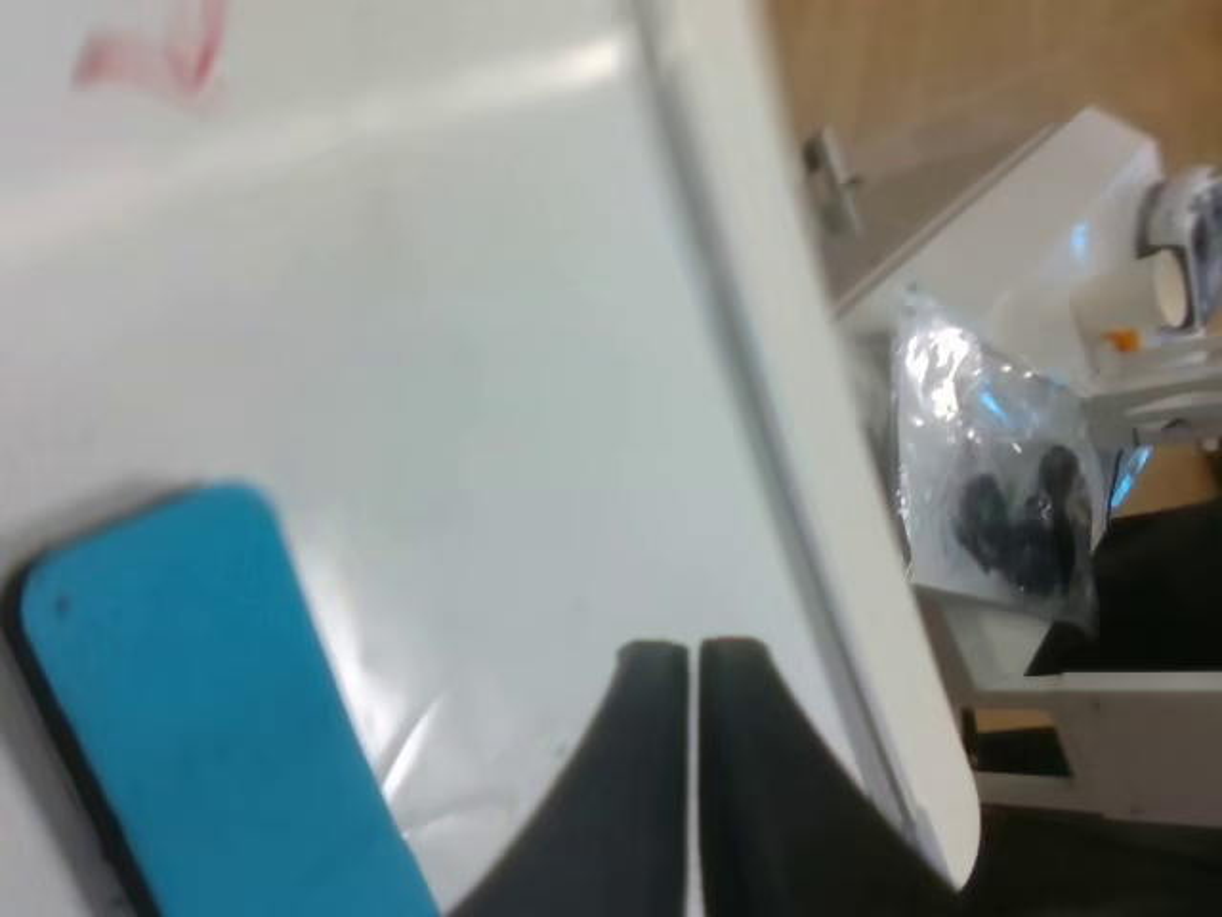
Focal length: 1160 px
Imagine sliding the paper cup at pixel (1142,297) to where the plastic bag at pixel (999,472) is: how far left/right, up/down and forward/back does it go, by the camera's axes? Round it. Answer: 16 centimeters left; 14 centimeters down; 14 centimeters back
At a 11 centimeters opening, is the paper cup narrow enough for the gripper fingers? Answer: Yes
